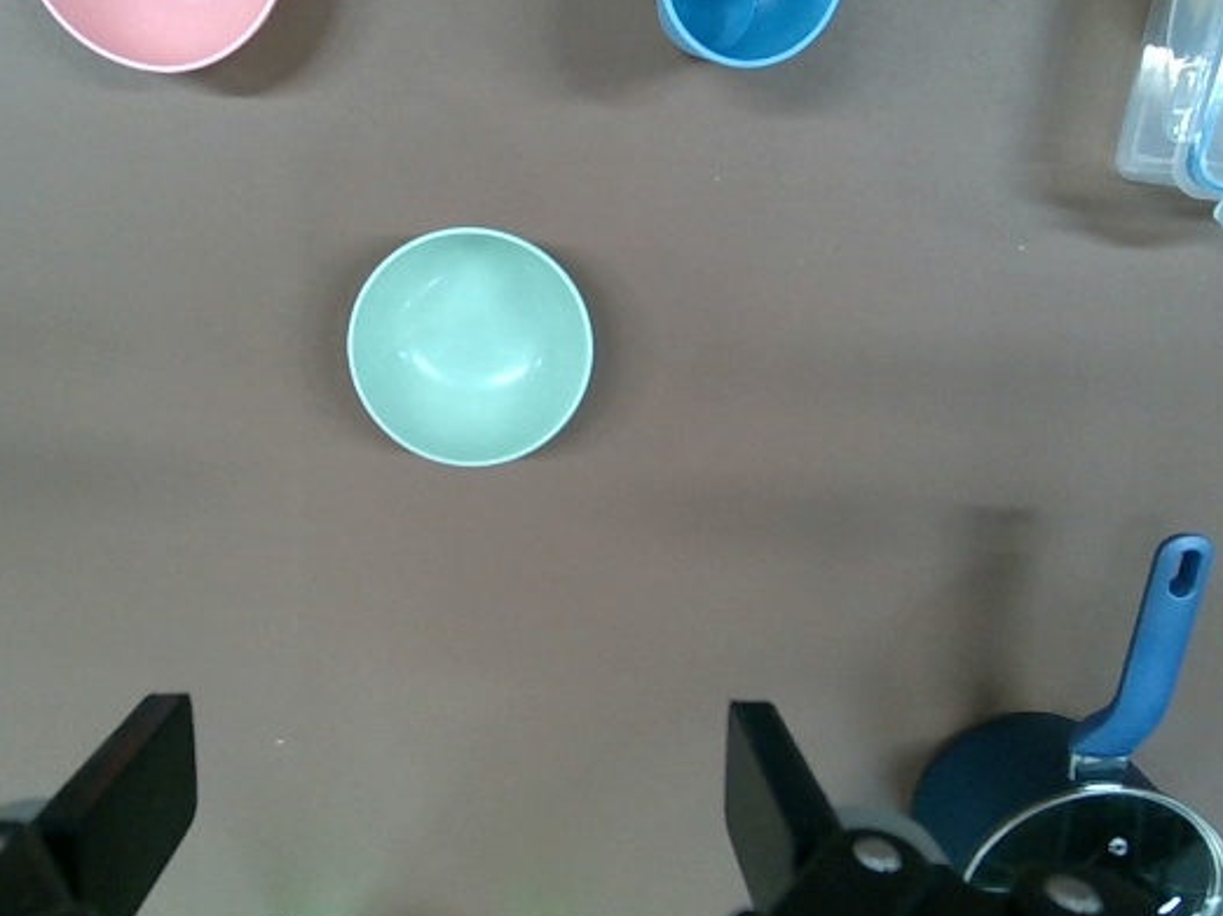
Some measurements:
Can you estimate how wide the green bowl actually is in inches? 5.5 in
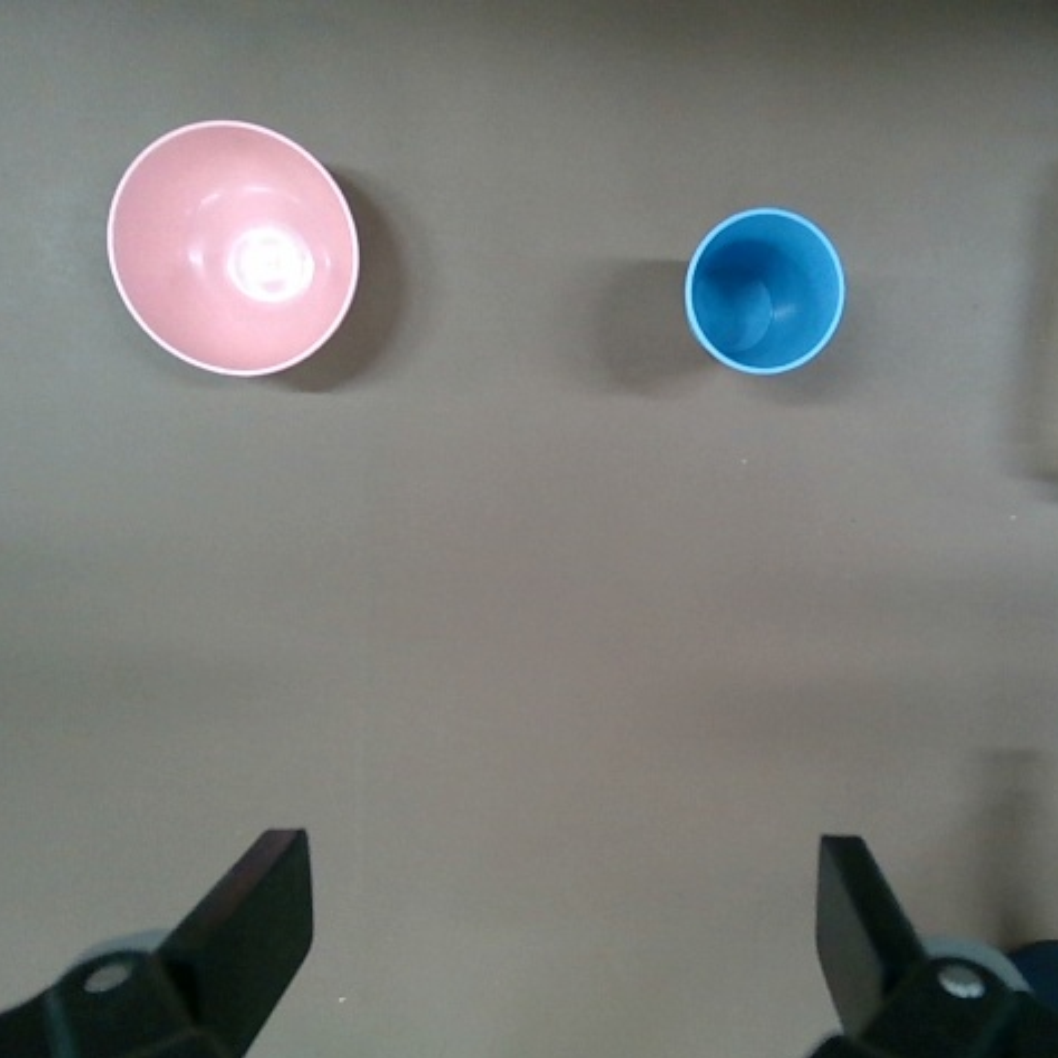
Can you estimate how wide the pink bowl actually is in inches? 5.4 in
